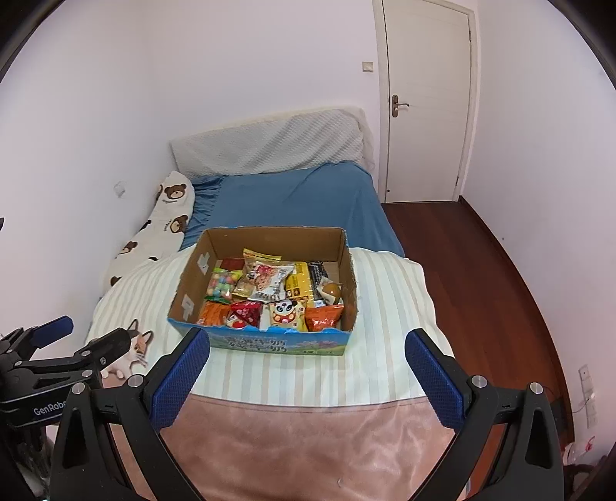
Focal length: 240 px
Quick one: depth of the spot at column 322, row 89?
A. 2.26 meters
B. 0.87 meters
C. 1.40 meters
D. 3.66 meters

C

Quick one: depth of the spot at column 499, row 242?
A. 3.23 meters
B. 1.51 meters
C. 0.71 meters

B

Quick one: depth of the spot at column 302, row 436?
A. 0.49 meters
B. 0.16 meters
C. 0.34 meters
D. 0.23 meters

C

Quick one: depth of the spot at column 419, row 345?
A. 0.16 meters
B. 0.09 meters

B

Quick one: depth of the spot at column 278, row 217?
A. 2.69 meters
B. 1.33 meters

B

